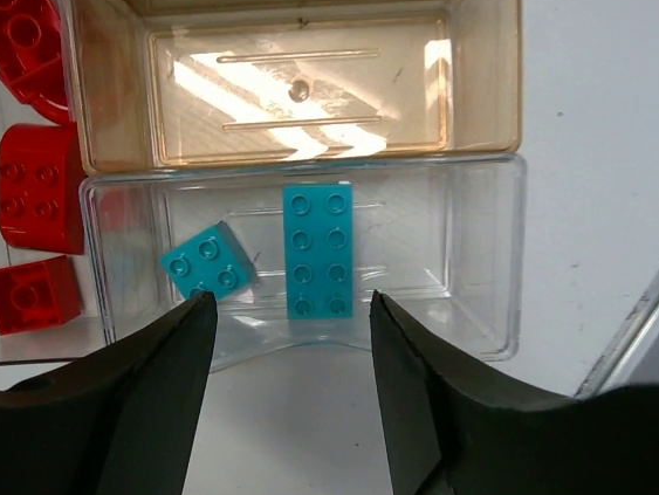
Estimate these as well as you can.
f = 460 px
Prompt: How much farther from the camera is the spot at pixel [348, 315] than the spot at pixel [619, 452]? A rough figure will do.
Response: ~18 centimeters

Prompt: Depth reading at the small cyan brick seen at [207, 260]? A rough figure will do.
Response: ~21 centimeters

Prompt: Not the pixel distance, the real one: how far is the long cyan brick seen at [317, 251] from the small cyan brick seen at [207, 260]? A rough figure will do.
Response: ~5 centimeters

Prompt: what depth is the long cyan brick seen at [317, 251] at
A rough figure will do.
Response: ~21 centimeters

